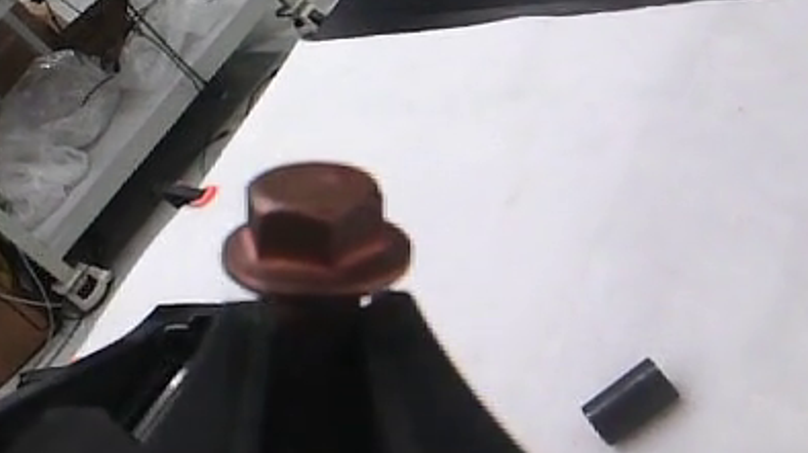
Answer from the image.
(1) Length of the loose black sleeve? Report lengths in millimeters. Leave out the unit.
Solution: 35
